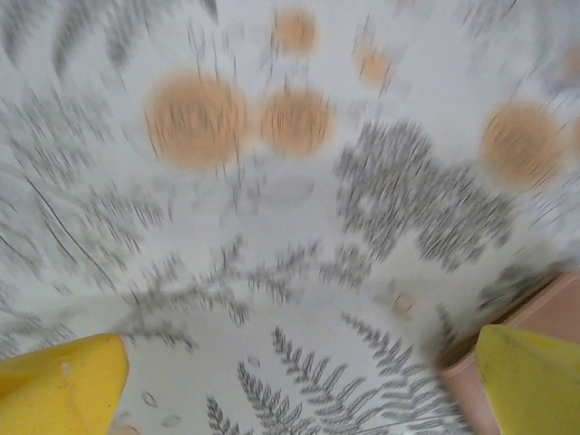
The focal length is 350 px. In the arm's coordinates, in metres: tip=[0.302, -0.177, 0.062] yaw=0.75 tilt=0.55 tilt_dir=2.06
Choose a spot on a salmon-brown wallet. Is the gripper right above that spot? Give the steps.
Salmon-brown wallet: at (546, 310)
Where the gripper would land: (279, 310)
Gap right in the image ≈ 0.110 m
Gap up in the image ≈ -0.002 m
Image right, in the arm's axes = (cos(yaw), sin(yaw)) = (cos(0.75), sin(0.75)) = (0.732, 0.682)
Image up, in the arm's axes = (-sin(yaw), cos(yaw)) = (-0.682, 0.732)
Move = gap right · image right + gap up · image up = 0.110 · (0.732, 0.682) + (-0.002) · (-0.682, 0.732) = (0.082, 0.074) m
New position = tip + move = (0.302, -0.177) + (0.082, 0.074) = (0.384, -0.103) m
Distance to move = √(0.082² + 0.074²) = 0.110 m
Lined up (within 0.02 m)? 0.110 ≥ 0.02, so no
